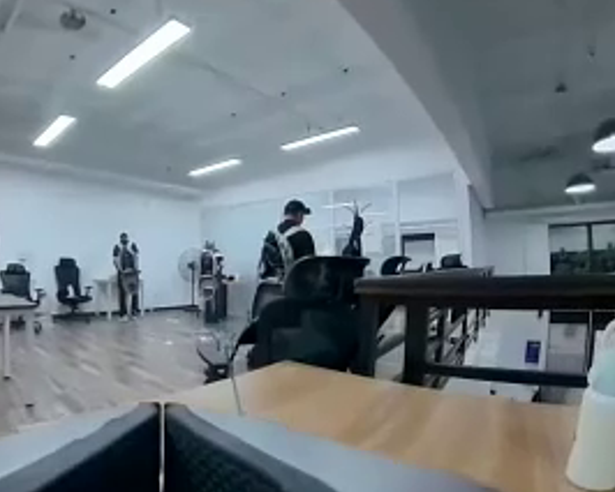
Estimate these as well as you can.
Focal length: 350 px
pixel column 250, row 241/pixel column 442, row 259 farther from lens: Pixel column 250, row 241
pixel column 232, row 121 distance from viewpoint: 5.81 meters
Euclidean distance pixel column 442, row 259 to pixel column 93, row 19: 4.99 meters
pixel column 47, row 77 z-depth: 3.24 meters
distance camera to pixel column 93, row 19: 2.65 meters
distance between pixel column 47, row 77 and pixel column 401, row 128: 5.23 meters
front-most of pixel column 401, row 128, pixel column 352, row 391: Pixel column 352, row 391
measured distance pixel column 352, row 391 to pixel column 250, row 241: 5.25 meters
